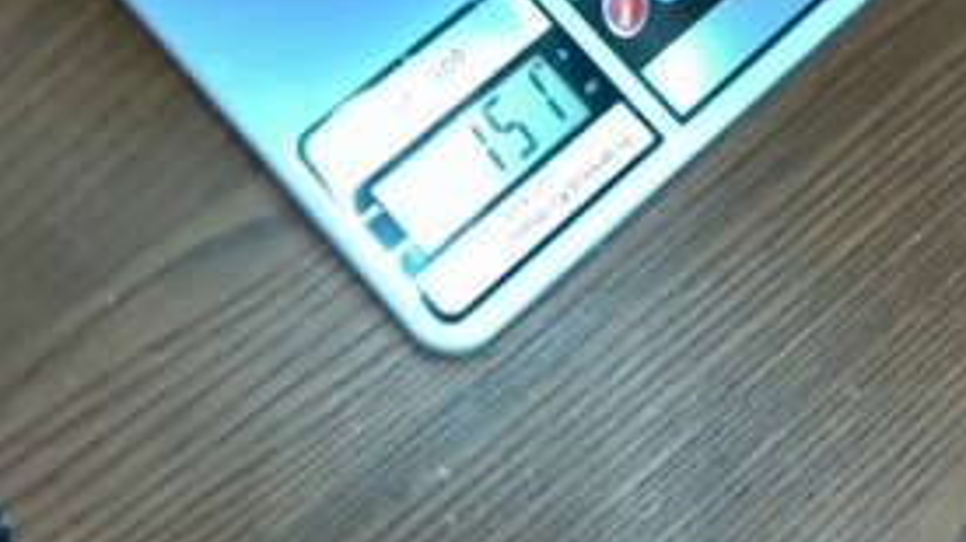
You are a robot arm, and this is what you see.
Prompt: Estimate how far from the lens the display seen at (512, 124) is.
Response: approx. 26.8 centimeters

Prompt: Estimate the distance from the camera to the white scale.
Response: approx. 27.1 centimeters

Prompt: I'm curious how wide the display seen at (512, 124) is.
Response: approx. 2.1 centimeters

Prompt: From the image, estimate how long the display seen at (512, 124) really is.
Response: approx. 5.2 centimeters

Prompt: How far is it from the white scale seen at (481, 54) over to the display seen at (512, 124)?
Response: approx. 1.9 centimeters

